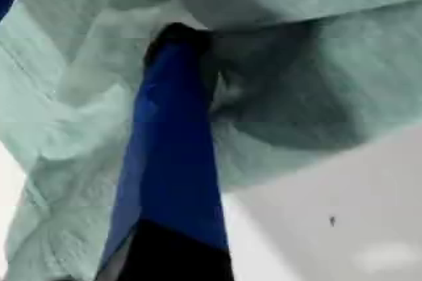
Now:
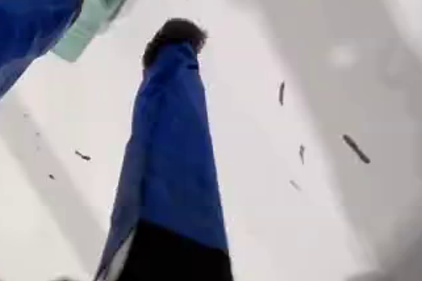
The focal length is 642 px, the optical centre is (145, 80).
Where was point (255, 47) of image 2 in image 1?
out of view
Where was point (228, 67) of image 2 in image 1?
out of view
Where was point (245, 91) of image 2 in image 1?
out of view
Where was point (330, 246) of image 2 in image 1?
out of view
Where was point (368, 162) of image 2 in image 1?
out of view
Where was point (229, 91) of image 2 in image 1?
out of view
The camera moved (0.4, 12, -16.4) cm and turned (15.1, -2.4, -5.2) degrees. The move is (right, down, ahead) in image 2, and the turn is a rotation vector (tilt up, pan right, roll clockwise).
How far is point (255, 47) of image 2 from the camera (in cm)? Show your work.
Same point in image 1: out of view, so can't triangulate
Depth ≈ 31.2 cm
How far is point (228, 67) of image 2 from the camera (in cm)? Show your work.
Same point in image 1: out of view, so can't triangulate
Depth ≈ 32.3 cm
